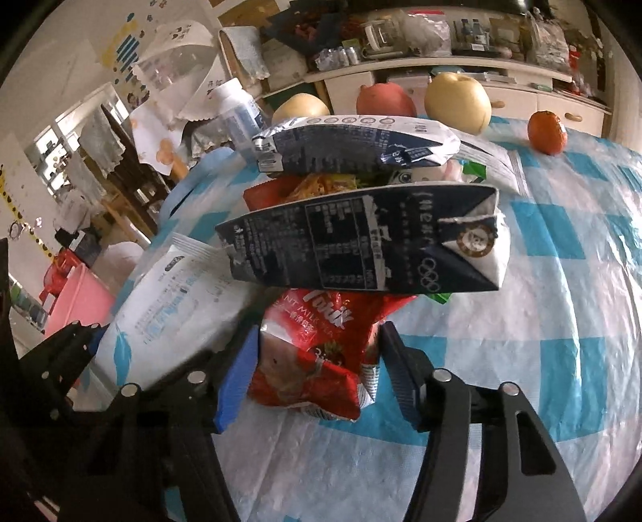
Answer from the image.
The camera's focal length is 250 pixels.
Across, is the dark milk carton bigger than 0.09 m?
No.
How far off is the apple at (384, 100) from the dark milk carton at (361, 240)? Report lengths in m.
0.228 m.
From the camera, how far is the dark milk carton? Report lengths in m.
0.083 m.
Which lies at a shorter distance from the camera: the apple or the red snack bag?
The red snack bag.
